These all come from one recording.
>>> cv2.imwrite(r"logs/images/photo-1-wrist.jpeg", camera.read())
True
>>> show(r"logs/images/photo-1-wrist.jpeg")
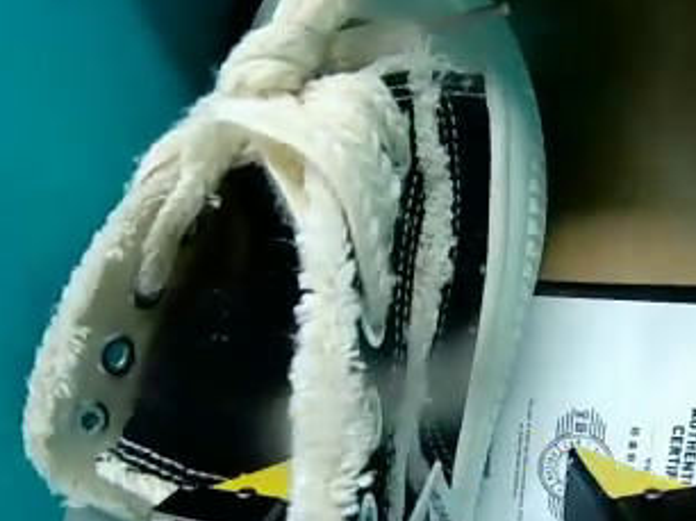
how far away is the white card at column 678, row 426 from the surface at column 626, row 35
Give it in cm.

13 cm

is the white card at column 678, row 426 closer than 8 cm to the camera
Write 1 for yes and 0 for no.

0

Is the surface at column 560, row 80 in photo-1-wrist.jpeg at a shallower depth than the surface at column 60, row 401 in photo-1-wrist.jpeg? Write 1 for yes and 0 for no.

0

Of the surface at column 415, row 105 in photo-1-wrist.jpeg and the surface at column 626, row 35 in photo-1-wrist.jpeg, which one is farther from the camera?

It would be the surface at column 626, row 35 in photo-1-wrist.jpeg.

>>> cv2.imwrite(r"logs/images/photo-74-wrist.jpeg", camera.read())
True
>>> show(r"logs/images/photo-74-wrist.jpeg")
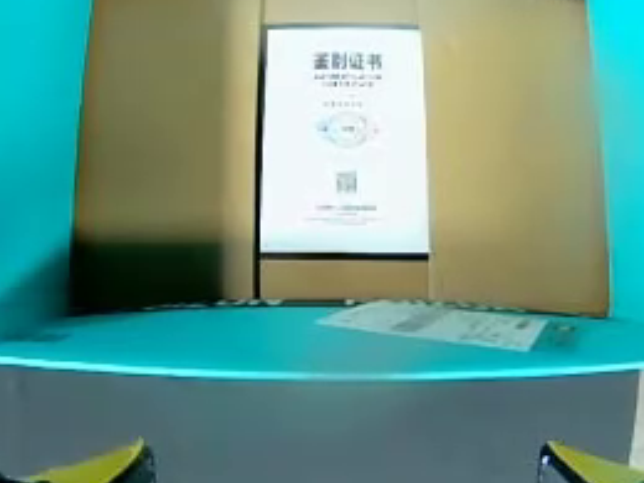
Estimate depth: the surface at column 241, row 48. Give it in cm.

Roughly 36 cm from the viewpoint.

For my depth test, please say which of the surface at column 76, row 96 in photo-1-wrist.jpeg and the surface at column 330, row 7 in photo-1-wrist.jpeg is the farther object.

The surface at column 76, row 96 in photo-1-wrist.jpeg, by depth.

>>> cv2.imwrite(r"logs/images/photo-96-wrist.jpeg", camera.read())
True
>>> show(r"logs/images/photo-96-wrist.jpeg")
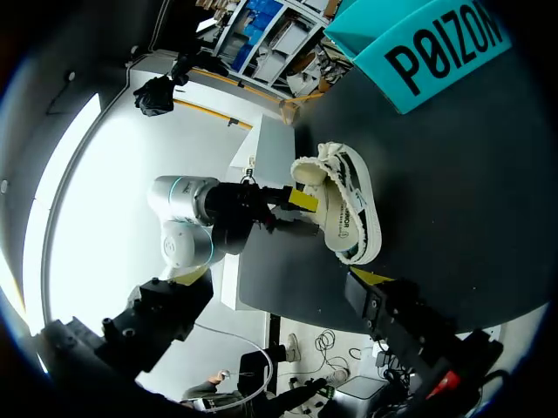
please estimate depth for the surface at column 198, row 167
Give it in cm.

About 161 cm.

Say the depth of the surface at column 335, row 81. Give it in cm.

Close to 151 cm.

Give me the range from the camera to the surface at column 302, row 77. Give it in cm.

201 cm.

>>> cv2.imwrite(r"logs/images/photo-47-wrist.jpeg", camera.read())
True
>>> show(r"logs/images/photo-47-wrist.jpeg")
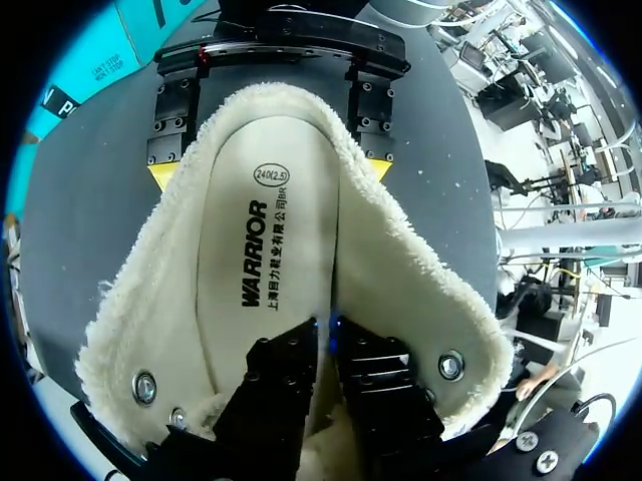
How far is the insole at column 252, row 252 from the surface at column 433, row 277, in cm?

Just about 8 cm.

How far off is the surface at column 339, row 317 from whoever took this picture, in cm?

10 cm or so.

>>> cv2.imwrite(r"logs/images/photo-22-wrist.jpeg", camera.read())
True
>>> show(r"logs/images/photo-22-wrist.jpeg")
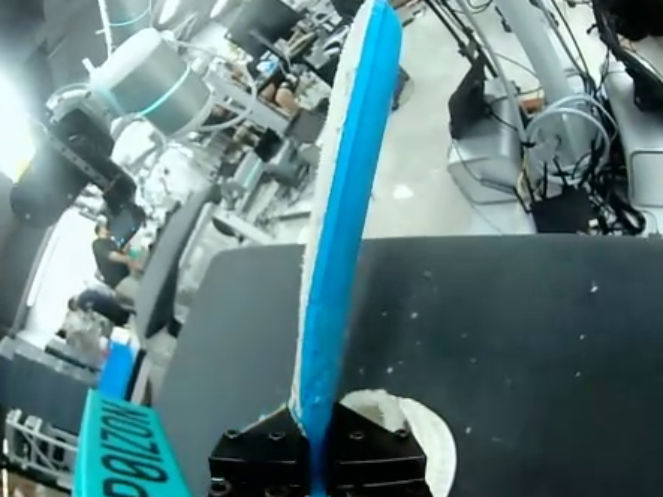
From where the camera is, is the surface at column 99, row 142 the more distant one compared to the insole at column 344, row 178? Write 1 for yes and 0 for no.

1

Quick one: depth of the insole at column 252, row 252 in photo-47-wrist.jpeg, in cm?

About 10 cm.

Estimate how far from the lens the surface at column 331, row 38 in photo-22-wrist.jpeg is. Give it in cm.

It's about 184 cm away.

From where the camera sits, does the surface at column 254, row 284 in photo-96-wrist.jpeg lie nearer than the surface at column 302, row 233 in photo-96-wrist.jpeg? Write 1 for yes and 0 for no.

0

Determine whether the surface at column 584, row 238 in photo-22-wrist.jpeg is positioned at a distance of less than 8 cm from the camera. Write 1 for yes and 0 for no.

0

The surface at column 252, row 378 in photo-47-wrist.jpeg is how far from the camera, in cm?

Somewhere near 6 cm.

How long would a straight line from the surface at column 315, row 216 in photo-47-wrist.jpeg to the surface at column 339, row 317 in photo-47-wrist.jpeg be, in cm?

They're about 5 cm apart.

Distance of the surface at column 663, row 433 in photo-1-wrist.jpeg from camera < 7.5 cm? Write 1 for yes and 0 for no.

0

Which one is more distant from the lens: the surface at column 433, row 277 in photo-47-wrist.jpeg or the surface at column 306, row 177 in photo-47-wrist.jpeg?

The surface at column 306, row 177 in photo-47-wrist.jpeg, I'd say.

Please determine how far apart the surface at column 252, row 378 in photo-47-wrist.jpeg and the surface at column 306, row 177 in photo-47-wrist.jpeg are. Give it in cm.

Approximately 9 cm.

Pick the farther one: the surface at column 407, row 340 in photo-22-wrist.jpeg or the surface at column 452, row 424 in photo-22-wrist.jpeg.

The surface at column 407, row 340 in photo-22-wrist.jpeg is further away.

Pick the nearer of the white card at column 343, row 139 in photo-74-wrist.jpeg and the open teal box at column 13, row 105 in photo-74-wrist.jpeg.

The open teal box is nearer.

